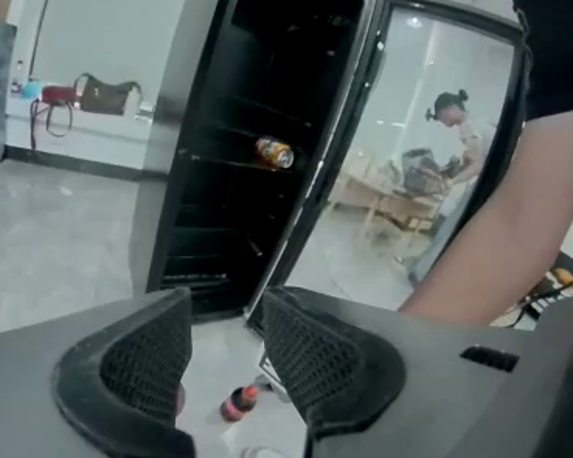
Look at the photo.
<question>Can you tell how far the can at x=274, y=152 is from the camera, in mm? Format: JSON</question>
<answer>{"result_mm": 613}</answer>
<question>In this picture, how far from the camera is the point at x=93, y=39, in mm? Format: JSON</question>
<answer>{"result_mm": 782}</answer>
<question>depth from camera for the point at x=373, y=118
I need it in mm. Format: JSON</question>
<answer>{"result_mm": 564}</answer>
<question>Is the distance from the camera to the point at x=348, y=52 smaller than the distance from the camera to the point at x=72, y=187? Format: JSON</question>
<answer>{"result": true}</answer>
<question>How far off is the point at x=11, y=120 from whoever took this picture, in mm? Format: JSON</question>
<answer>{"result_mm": 664}</answer>
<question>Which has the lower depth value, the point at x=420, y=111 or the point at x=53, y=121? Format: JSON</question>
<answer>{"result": "point at x=420, y=111"}</answer>
